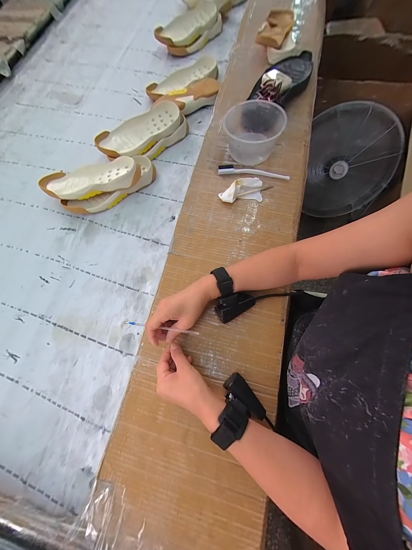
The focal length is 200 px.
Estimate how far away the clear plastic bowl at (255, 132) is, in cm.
47.6
